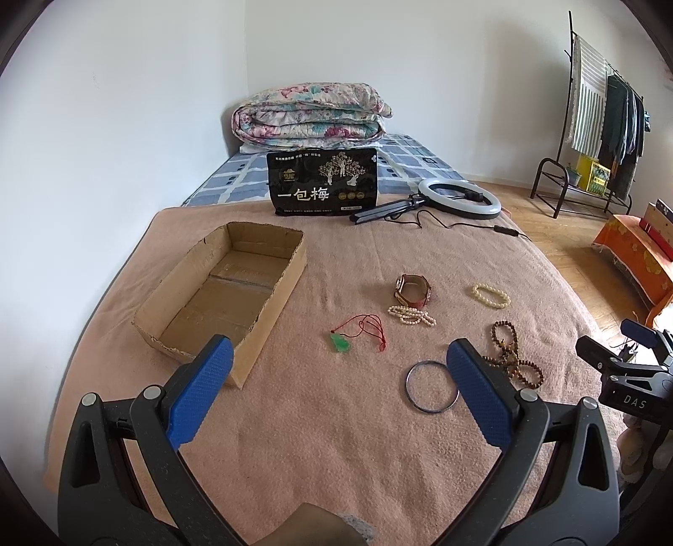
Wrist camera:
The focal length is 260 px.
Prompt: Estimate depth: the black snack bag. Use a full sentence.
Response: The estimated depth of the black snack bag from the camera is 54.2 cm.

Prompt: Estimate depth: the empty cardboard box. Use a full sentence.
Response: The estimated depth of the empty cardboard box from the camera is 38.5 cm.

Prompt: Estimate depth: the folded quilt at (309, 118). Use a full sentence.
Response: The estimated depth of the folded quilt from the camera is 104.5 cm.

Prompt: Estimate depth: the pink blanket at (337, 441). Use a full sentence.
Response: The estimated depth of the pink blanket from the camera is 22.4 cm.

Prompt: Estimate depth: the red-strap watch. Use a full sentence.
Response: The estimated depth of the red-strap watch from the camera is 39.7 cm.

Prompt: What's the length of the vector from the pink blanket to the red-strap watch at (413, 289)? Use a full sentence.
Response: As the crow flies, the pink blanket to the red-strap watch is 25.6 cm.

Prompt: So how long's the black snack bag? Use a full sentence.
Response: A ruler laid along the black snack bag would read about 23.7 cm.

Prompt: how far is it the empty cardboard box at (227, 290) to the folded quilt
Use a full sentence.
Response: distance from the empty cardboard box to the folded quilt is roughly 96.8 cm

